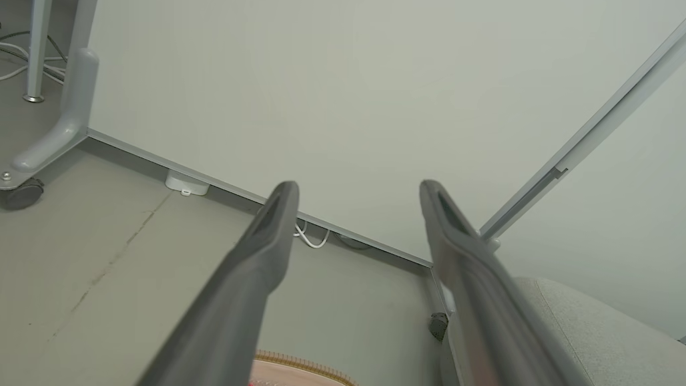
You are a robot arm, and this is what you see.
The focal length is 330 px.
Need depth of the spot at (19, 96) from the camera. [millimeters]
The depth is 770 mm.
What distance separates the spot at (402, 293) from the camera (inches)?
36.0 in from the camera.
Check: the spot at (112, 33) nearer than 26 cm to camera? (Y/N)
N
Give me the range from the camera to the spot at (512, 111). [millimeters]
Looks like 666 mm.
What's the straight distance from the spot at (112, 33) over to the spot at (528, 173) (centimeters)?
About 92.2 cm apart.
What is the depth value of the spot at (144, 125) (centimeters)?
I'd estimate 69.0 cm.
